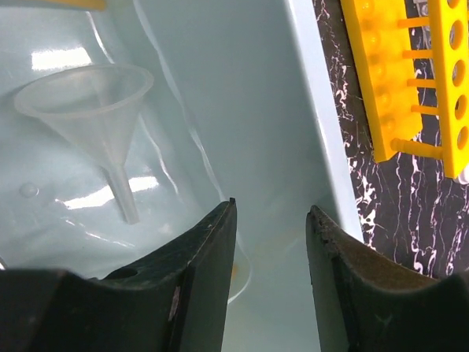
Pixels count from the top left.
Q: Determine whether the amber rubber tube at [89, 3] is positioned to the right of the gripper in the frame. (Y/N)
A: N
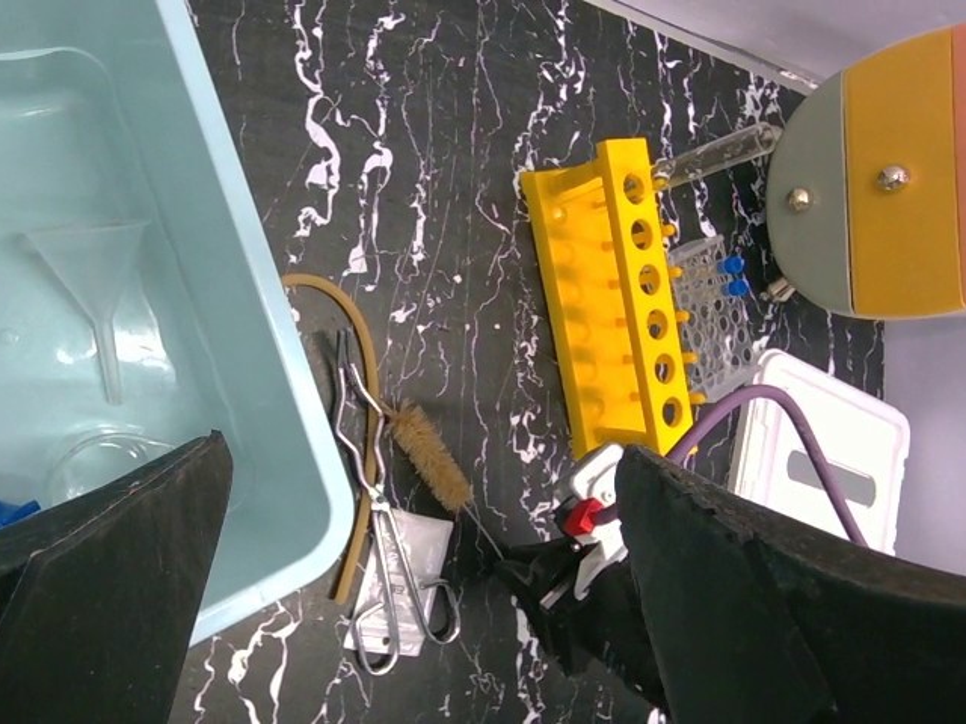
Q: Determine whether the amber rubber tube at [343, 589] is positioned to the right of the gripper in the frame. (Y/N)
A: N
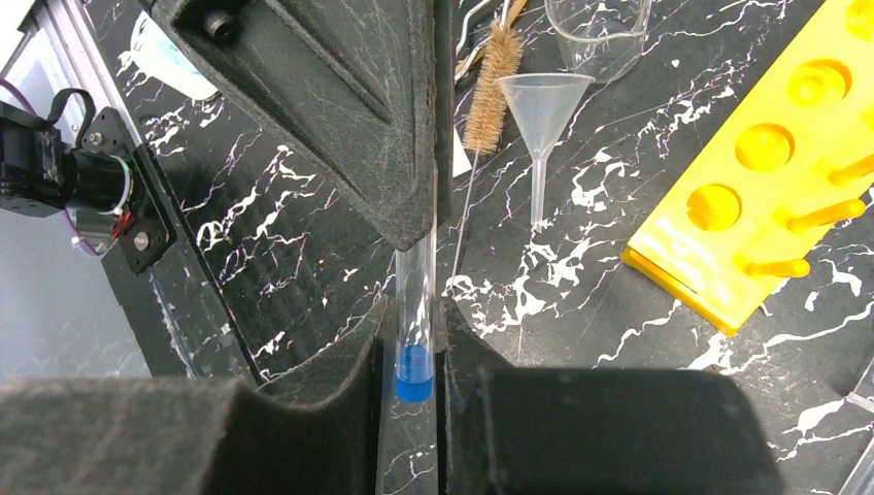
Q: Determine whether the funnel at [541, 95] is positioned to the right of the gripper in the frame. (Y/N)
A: Y
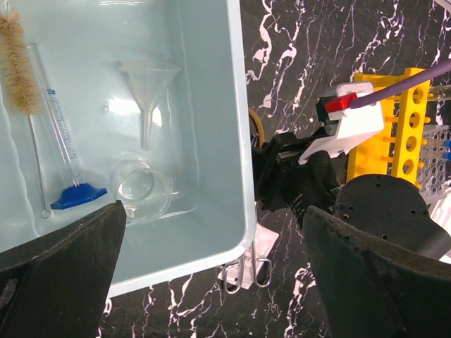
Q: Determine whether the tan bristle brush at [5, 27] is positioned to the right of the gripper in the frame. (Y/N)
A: N
